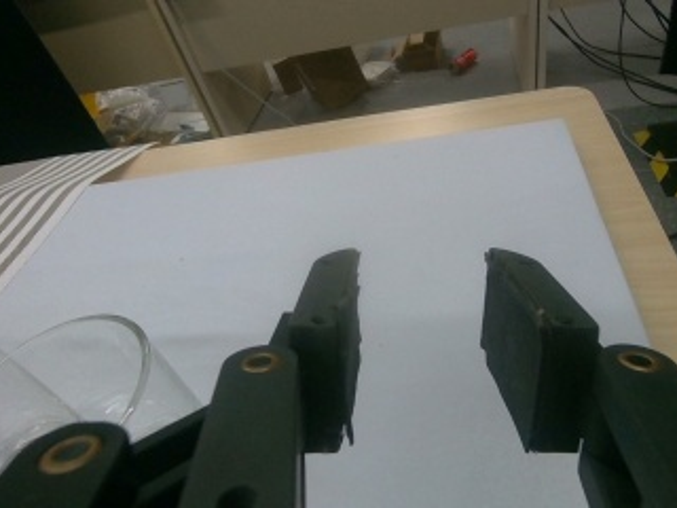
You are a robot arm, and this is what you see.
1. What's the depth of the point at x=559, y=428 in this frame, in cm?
7.0
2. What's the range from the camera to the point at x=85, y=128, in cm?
152.2
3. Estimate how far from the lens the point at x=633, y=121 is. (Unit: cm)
139.0
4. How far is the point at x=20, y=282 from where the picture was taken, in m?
0.379
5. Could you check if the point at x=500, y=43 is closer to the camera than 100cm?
No
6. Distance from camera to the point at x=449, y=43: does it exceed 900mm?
Yes
